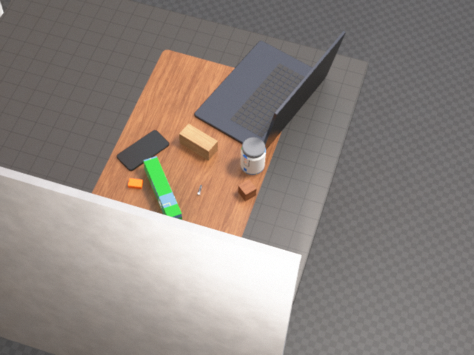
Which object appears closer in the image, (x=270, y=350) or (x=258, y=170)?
(x=270, y=350)

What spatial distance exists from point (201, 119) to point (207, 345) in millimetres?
659

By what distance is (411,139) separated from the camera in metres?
3.376

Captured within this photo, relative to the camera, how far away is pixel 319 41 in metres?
3.629

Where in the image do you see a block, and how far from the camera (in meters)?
(135, 183), 2.482 meters

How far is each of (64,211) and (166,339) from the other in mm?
614

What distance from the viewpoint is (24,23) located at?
2811mm

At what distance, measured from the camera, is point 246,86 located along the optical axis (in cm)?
268.1

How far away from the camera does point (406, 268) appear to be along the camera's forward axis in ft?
10.101

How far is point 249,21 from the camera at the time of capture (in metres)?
3.681

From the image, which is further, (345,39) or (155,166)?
(345,39)

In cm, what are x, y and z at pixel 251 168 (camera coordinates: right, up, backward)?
(4.0, 2.6, -248.9)

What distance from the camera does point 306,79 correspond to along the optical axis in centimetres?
242.7

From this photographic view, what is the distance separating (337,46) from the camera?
100.07 inches

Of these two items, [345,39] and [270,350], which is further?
[345,39]

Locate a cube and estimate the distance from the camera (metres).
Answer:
(246, 190), 2.452 metres

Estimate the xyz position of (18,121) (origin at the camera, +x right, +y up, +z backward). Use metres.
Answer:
(-0.636, 0.163, -2.604)

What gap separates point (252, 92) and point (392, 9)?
51.55 inches

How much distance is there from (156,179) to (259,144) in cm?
29.9
